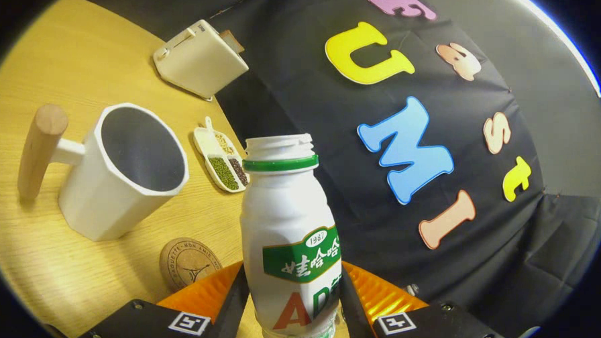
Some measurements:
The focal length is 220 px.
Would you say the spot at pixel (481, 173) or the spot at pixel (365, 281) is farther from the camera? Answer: spot at pixel (481, 173)
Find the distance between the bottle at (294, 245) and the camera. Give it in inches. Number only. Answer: 3.7
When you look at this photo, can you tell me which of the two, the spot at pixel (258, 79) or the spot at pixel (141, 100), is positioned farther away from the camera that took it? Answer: spot at pixel (258, 79)
